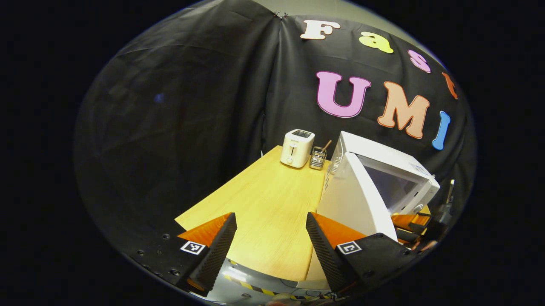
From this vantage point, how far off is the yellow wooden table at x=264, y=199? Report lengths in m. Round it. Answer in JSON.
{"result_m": 0.41}
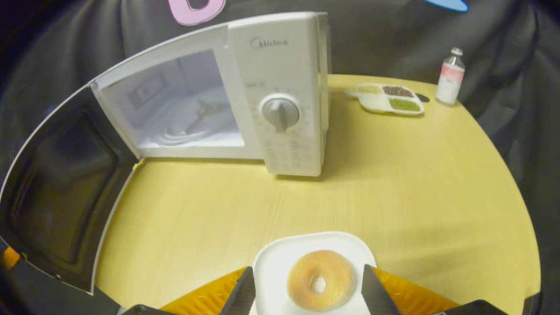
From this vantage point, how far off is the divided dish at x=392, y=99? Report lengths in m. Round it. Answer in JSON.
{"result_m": 0.44}
